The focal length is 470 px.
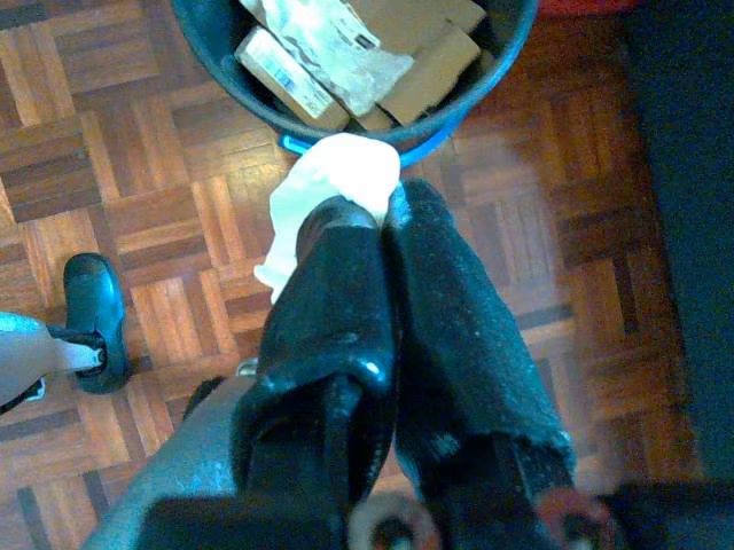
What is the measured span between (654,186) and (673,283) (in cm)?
14.5

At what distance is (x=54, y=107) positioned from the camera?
63.7 centimetres

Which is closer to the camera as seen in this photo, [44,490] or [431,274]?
[431,274]

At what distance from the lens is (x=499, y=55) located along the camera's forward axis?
1.344ft

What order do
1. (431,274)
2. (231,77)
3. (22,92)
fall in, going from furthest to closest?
1. (22,92)
2. (231,77)
3. (431,274)

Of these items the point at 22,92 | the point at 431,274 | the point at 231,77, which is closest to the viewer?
the point at 431,274

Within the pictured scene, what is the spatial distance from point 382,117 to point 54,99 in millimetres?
472

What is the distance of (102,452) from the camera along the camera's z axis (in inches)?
26.05

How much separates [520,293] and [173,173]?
52.7 centimetres

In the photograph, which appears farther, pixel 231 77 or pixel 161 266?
pixel 161 266

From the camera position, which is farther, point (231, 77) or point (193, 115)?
point (193, 115)

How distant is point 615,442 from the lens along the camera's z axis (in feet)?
2.34

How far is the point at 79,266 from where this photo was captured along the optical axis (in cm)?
62.5

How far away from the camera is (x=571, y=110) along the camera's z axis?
66.2cm

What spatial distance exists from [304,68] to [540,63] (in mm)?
364

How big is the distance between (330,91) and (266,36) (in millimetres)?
82

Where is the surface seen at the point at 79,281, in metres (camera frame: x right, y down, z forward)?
(-0.382, 0.016, 0.617)

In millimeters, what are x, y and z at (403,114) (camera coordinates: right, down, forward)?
(38, -162, 486)

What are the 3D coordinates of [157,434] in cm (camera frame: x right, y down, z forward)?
(-29.9, 23.7, 66.2)

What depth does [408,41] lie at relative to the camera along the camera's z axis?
49.5 centimetres

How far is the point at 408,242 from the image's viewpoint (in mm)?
67

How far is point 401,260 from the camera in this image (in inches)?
2.56

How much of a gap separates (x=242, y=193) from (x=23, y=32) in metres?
0.36
